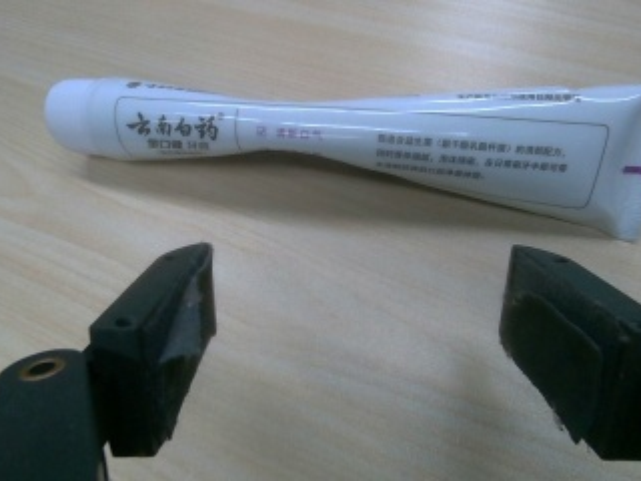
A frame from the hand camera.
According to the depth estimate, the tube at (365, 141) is 12.6 cm from the camera.
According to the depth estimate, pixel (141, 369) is 6.4 cm from the camera.
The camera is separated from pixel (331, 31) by 19.8 cm.
